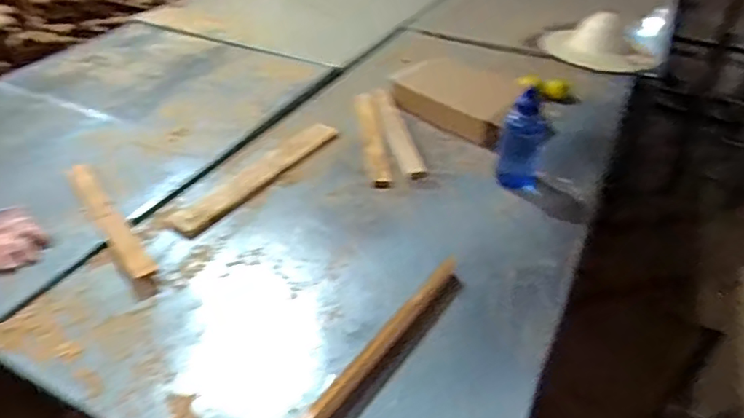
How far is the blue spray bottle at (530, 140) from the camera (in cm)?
140.1
